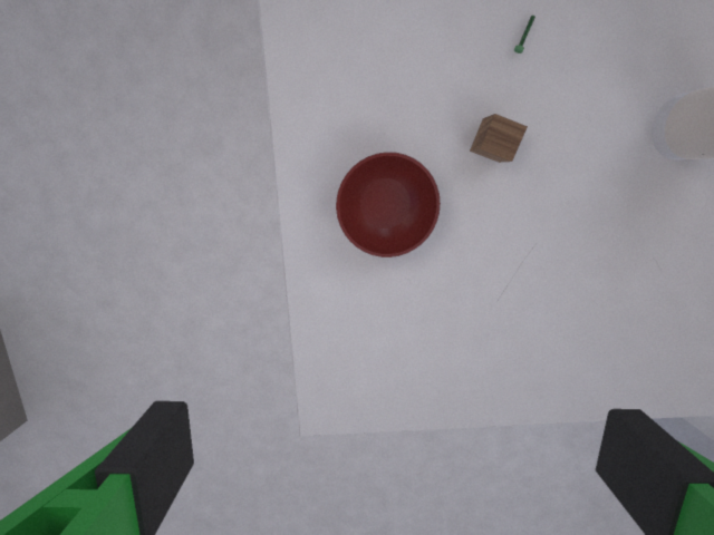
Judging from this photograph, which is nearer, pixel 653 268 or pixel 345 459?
pixel 653 268

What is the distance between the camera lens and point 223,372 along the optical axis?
1.43m

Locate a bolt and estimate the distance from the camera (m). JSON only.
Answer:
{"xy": [524, 35], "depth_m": 0.315}

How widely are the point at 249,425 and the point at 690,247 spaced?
149.4 cm

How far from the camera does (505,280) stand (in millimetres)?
373

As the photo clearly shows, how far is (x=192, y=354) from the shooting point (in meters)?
1.41

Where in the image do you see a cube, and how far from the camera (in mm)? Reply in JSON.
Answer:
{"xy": [498, 138], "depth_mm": 312}

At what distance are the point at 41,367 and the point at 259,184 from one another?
1.08m

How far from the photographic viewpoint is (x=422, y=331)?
38.5 centimetres

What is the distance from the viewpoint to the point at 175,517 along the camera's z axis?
1.59m

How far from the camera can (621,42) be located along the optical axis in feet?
1.06

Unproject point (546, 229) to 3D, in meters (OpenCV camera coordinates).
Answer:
(0.181, -0.037, 0.361)

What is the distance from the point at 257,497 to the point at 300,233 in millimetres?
1614

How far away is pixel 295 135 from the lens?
1.103ft

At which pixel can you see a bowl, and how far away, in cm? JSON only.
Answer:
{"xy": [387, 204], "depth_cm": 34.9}

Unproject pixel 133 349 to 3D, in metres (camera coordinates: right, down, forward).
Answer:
(-0.831, 0.305, 1.400)

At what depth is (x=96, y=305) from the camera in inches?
53.39

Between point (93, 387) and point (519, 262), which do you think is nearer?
point (519, 262)

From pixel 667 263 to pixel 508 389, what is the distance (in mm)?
200

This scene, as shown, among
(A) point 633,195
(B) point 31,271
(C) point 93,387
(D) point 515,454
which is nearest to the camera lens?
(A) point 633,195
